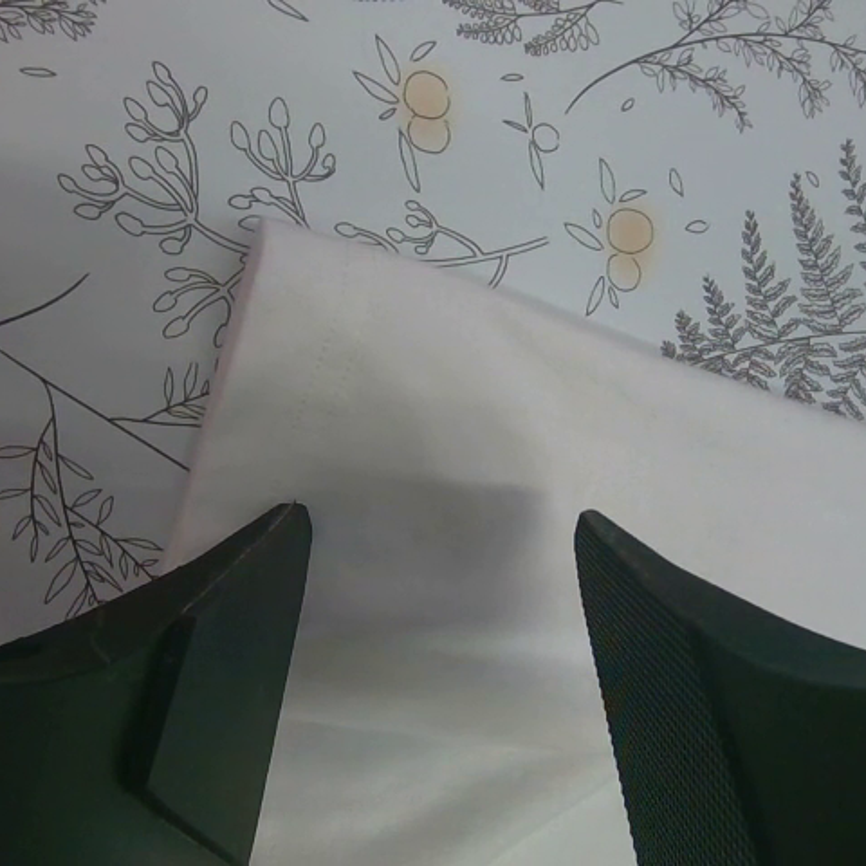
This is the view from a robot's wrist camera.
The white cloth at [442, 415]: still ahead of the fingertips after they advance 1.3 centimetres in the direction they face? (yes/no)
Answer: yes
